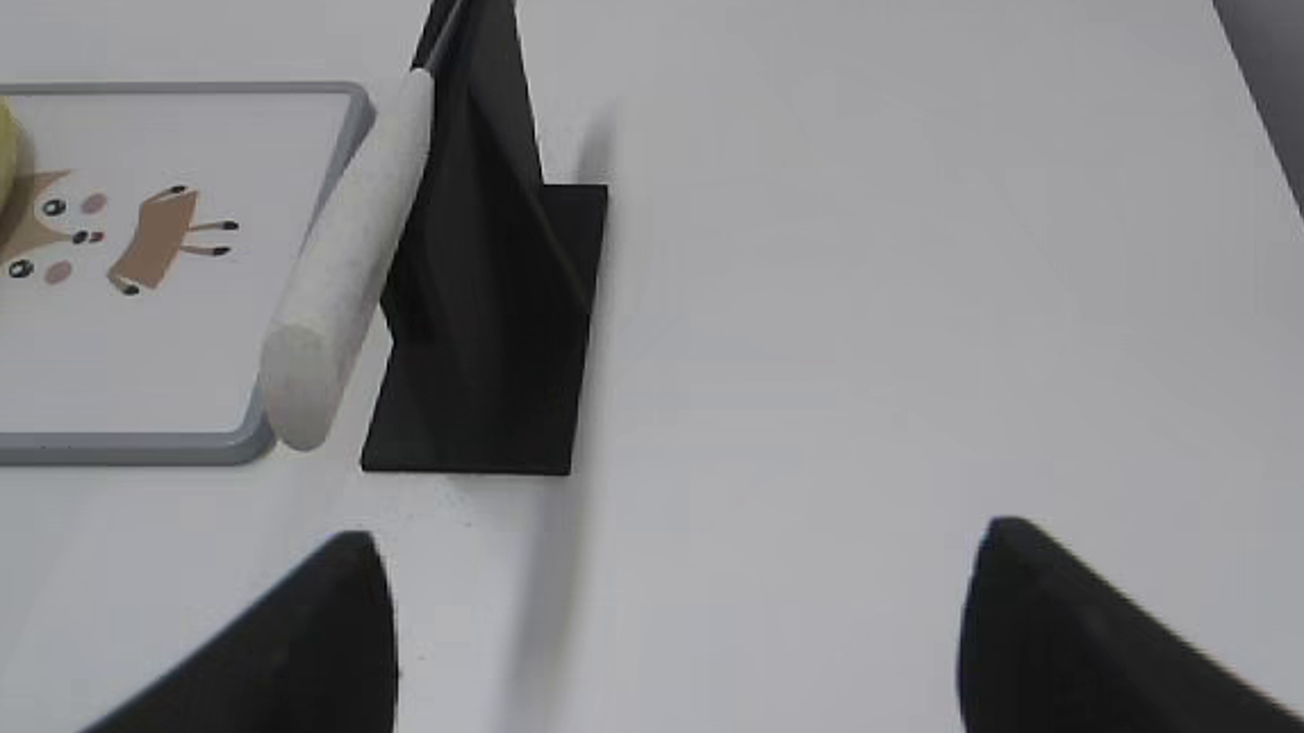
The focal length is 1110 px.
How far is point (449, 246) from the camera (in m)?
0.35
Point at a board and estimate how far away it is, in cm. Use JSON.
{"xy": [121, 292], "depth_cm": 47.1}
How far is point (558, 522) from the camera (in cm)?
40.2
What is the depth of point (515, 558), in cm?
39.3
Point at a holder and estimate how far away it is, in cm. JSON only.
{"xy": [494, 274], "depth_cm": 41.0}
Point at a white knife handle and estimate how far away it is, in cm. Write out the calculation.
Location: (322, 315)
Endpoints: (308, 239), (389, 270)
Size in pixels = sqrt((389 - 308)^2 + (270 - 239)^2) = 87 px
Physical size ≈ 2.1 cm
Depth = focal length * physical size / size in pixels = 1110 * 2.1 / 87 = 26.8 cm
